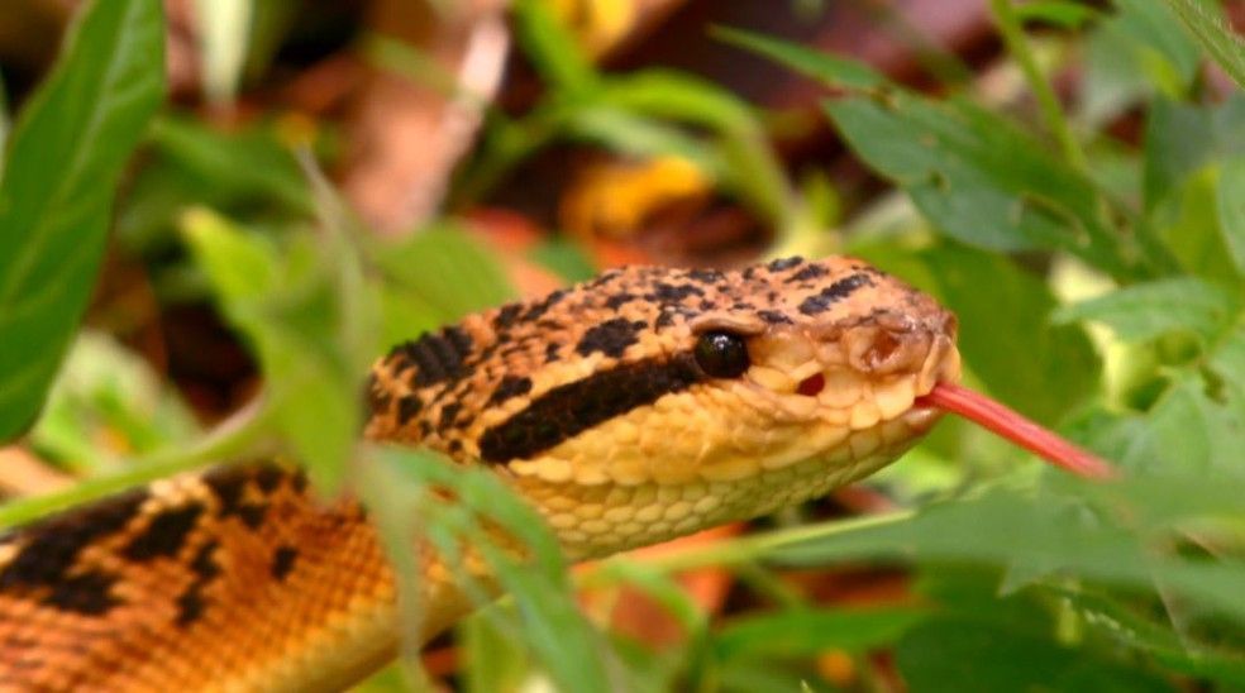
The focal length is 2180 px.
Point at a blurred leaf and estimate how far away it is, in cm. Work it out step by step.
Pixel: (981, 176)
Edges: (772, 55), (1159, 267)
Span in pixels = sqrt((1159 - 772)**2 + (267 - 55)**2) = 441 px
True span ~ 6.5 cm
Depth = focal length * true span / span in pixels = 2180 * 6.5 / 441 = 32.1 cm
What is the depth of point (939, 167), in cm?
32.0
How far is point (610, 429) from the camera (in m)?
0.312
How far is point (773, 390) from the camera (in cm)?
30.4
